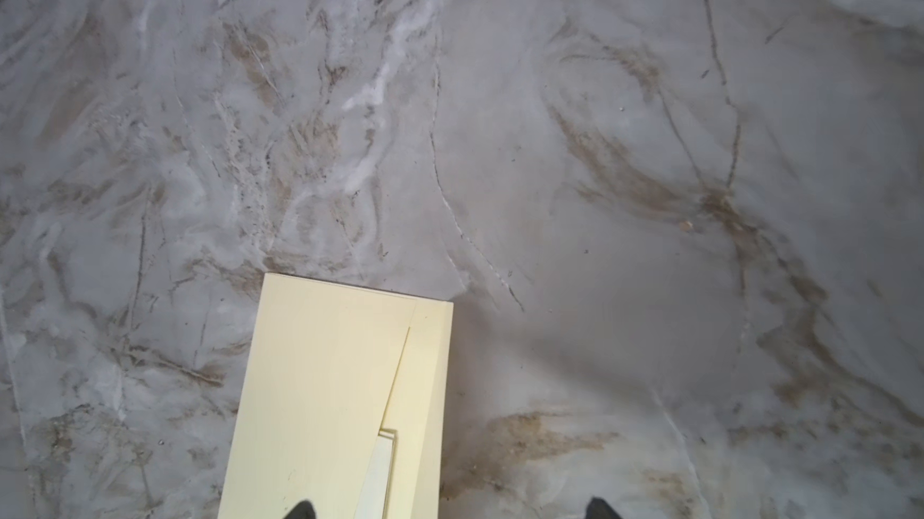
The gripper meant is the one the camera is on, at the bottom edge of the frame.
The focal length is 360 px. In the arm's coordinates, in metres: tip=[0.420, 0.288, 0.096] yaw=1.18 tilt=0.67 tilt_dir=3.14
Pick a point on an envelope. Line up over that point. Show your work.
Envelope: pixel (336, 442)
Going straight down, the gripper lands at: (492, 454)
Error right in the picture ≈ -0.082 m
Error up in the picture ≈ 0.001 m
Picture right, in the arm's axes = (cos(yaw), sin(yaw)) = (cos(1.18), sin(1.18)) = (0.381, 0.925)
Picture up, in the arm's axes = (-sin(yaw), cos(yaw)) = (-0.925, 0.381)
Move = error right × picture right + error up × picture up = -0.082 × (0.381, 0.925) + 0.001 × (-0.925, 0.381) = (-0.032, -0.075) m
Target = tip + move = (0.420, 0.288) + (-0.032, -0.075) = (0.388, 0.213) m
Distance to move = √((-0.032)² + (-0.075)²) = 0.082 m
Already lined up (within 0.02 m)? 0.082 ≥ 0.02, so no
